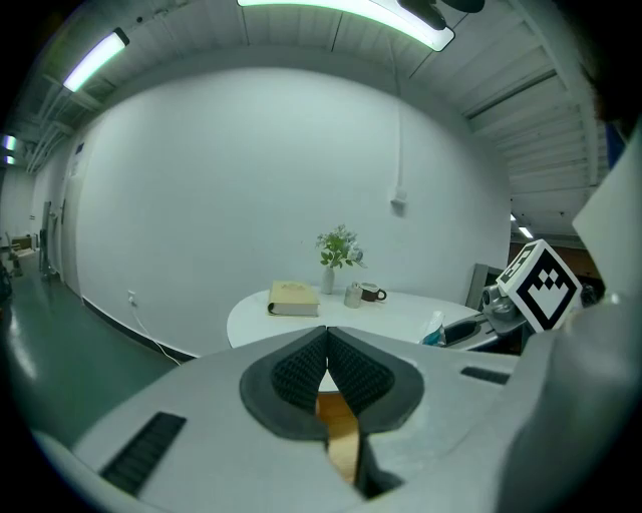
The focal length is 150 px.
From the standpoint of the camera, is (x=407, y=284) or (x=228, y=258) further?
(x=407, y=284)

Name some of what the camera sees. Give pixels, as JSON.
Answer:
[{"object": "packet", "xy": [434, 327]}]

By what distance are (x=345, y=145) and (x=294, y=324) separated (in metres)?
0.927

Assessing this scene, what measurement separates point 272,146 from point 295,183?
0.255 m

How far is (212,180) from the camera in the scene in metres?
0.659

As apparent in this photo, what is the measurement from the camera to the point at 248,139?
664 mm

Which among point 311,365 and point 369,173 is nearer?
point 311,365

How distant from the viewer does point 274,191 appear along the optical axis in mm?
726

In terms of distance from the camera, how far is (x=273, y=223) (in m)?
0.743

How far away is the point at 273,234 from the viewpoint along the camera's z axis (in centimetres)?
75.0

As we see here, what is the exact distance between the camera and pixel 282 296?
0.480 m

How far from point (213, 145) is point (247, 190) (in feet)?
1.227

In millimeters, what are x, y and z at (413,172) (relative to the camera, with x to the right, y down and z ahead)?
(602, -549, 850)

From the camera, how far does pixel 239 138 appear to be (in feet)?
2.145

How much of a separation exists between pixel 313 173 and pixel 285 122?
0.366 meters

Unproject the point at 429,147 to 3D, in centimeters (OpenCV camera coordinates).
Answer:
(79.9, -80.8, 85.6)

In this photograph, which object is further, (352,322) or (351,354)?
(352,322)

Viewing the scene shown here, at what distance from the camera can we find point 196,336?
72.6 cm
